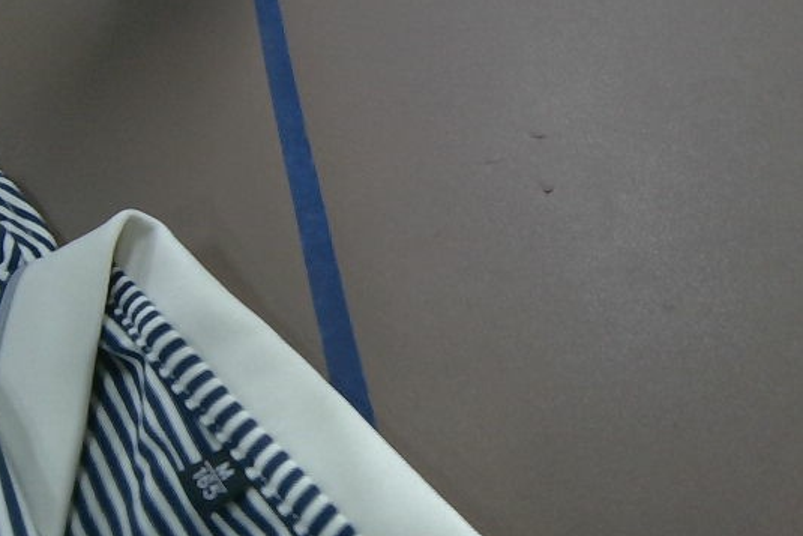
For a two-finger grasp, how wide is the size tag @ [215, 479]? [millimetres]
14
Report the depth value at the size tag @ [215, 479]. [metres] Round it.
0.18
